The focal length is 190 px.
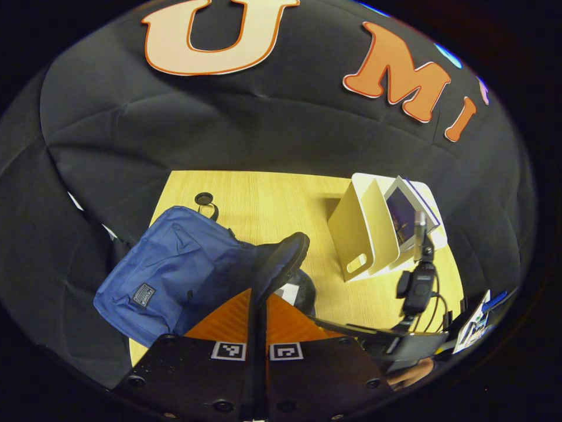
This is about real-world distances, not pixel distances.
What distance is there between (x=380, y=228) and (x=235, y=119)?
1.618ft

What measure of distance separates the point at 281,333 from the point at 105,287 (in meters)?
0.33

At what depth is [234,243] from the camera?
1.219 ft

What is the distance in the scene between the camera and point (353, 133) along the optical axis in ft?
1.60

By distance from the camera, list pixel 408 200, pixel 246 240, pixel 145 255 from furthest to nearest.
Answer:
pixel 246 240 → pixel 408 200 → pixel 145 255

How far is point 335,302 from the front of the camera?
1.348 feet

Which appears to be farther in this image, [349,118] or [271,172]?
[271,172]

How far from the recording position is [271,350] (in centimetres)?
6.0

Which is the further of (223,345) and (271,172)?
(271,172)

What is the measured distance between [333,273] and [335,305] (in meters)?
0.10

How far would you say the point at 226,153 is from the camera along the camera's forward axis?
0.54 metres

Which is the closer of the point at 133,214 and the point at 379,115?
the point at 379,115

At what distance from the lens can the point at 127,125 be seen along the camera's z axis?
12.71 inches

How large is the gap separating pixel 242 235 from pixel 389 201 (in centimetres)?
41.6

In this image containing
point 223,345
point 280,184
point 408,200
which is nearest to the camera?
point 223,345

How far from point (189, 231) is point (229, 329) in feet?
1.00

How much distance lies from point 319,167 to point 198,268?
1.715 ft

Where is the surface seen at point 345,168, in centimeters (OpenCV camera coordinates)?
(23.8, -17.4, 64.1)

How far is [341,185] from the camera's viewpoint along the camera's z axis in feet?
2.27

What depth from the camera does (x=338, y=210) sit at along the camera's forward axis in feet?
1.67

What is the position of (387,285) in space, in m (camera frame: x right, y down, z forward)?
(0.333, 0.246, 0.464)

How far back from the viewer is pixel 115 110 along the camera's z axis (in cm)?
26.3

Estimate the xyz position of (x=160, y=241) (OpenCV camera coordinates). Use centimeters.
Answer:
(-22.9, 6.5, 30.1)
